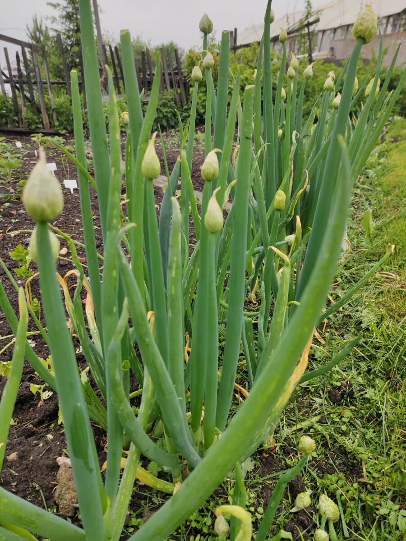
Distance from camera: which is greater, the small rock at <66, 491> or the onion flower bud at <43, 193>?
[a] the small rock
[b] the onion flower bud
a
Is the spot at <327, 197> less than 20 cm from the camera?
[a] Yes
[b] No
b
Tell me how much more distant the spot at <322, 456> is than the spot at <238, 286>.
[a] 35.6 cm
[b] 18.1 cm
b
